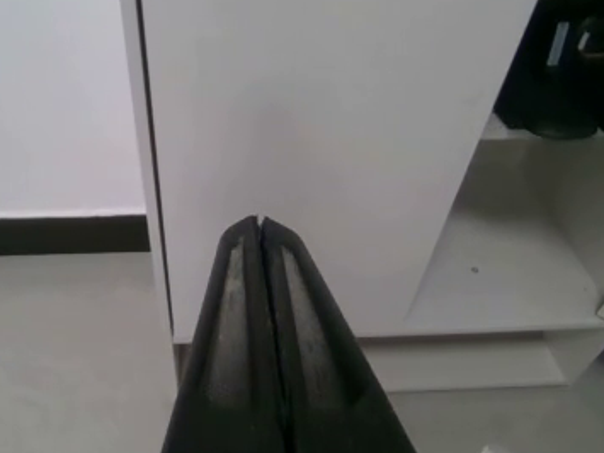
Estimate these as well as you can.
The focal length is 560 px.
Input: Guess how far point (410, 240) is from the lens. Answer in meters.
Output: 0.409 m
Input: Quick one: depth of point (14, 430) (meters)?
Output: 0.485 m
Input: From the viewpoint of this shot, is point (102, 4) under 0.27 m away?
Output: No
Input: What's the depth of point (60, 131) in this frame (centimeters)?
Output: 53.2 cm
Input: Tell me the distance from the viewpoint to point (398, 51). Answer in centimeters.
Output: 30.4 cm
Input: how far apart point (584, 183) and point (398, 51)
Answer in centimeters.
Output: 31.9 cm
